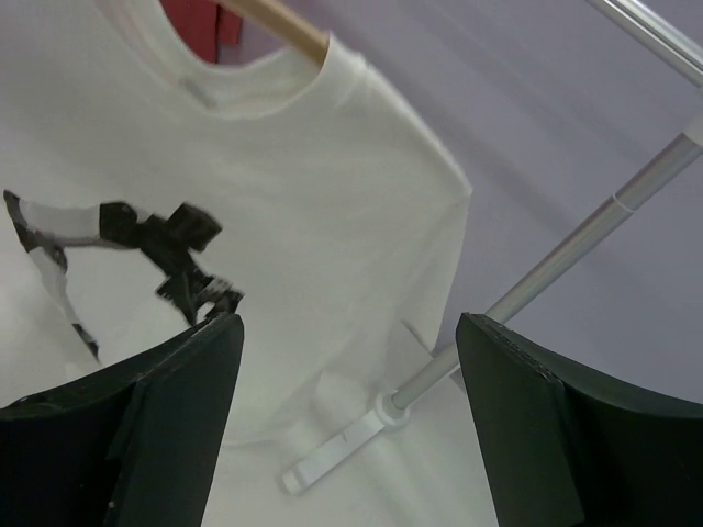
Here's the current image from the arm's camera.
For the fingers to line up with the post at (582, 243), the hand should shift 0.195m right.
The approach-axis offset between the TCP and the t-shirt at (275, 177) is 0.164m.
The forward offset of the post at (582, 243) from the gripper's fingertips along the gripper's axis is 0.166m.
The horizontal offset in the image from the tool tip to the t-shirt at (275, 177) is 0.053m left.
